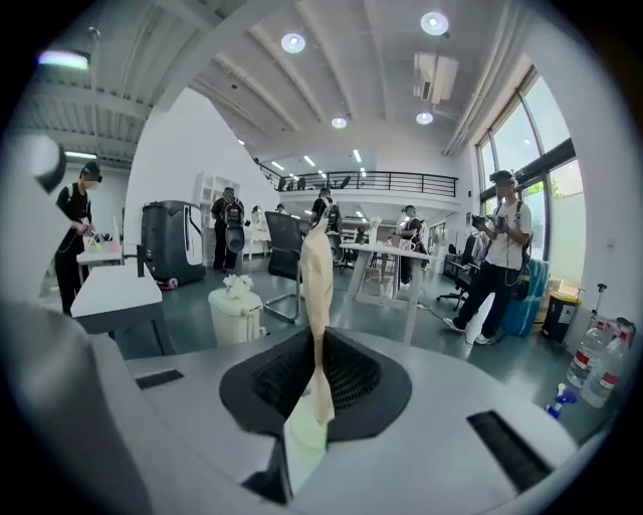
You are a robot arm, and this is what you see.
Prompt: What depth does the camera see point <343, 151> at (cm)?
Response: 536 cm

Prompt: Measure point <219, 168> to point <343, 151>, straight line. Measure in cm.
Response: 459 cm

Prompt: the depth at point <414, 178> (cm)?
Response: 469 cm

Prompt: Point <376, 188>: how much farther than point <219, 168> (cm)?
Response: 241 cm

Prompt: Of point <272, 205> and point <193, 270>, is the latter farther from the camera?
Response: no

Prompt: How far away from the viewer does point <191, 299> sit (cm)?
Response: 135 cm

